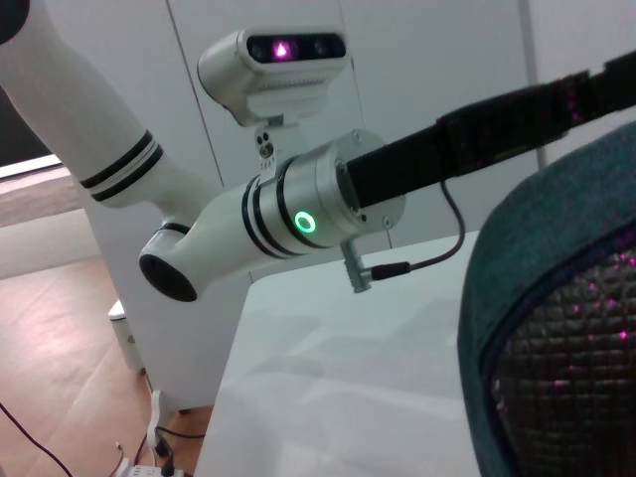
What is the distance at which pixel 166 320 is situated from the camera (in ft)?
5.377

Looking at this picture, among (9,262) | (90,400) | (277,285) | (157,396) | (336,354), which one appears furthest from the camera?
(9,262)

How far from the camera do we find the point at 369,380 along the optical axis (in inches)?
17.38

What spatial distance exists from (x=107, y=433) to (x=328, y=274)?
162.9 cm

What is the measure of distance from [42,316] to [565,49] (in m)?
2.843

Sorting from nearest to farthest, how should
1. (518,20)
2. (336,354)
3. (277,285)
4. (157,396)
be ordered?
1. (336,354)
2. (277,285)
3. (518,20)
4. (157,396)

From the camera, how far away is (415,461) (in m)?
0.352

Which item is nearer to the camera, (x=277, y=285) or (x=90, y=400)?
(x=277, y=285)

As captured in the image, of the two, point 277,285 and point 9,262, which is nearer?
point 277,285

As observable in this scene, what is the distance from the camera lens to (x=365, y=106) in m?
1.212

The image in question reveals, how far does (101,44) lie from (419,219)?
0.738m

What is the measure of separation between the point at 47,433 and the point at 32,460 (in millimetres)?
149

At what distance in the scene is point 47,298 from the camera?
10.795ft

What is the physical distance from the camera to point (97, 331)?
276.5cm

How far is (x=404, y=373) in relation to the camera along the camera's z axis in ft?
1.442

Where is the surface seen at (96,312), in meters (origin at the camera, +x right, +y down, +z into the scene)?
(-1.116, 0.352, 2.971)

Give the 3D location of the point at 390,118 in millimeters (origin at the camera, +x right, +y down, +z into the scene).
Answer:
(132, -247, 1216)

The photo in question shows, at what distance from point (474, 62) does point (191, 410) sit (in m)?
1.360

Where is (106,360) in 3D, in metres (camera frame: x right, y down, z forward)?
(-0.891, 0.489, 2.481)

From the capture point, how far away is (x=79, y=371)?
2443 millimetres

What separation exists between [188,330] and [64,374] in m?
1.086

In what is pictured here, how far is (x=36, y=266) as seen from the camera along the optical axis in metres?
3.701

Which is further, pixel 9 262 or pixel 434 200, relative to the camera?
pixel 9 262
